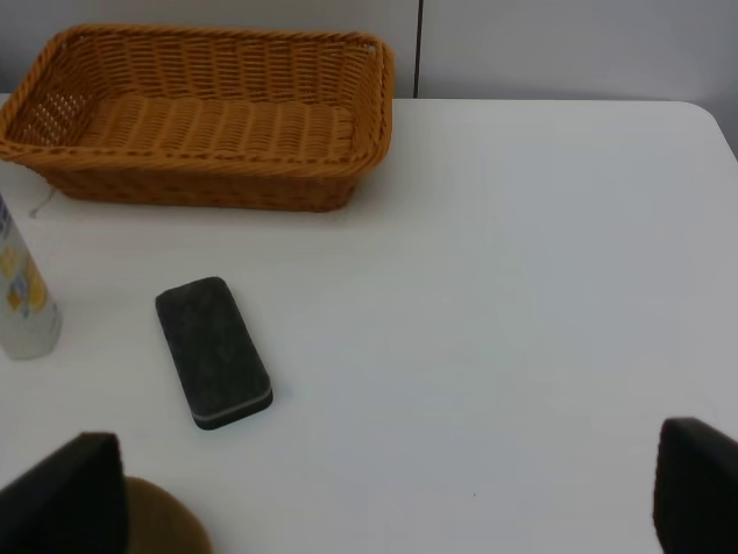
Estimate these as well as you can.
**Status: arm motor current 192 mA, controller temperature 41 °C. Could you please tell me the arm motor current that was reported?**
192 mA

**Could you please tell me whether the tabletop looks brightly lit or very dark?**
The tabletop looks fairly bright and evenly lit.

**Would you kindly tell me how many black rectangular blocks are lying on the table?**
Just one.

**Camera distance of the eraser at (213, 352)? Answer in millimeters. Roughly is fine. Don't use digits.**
Four hundred forty-five millimetres

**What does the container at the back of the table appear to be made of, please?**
It appears to be made of woven wicker or a similar material.

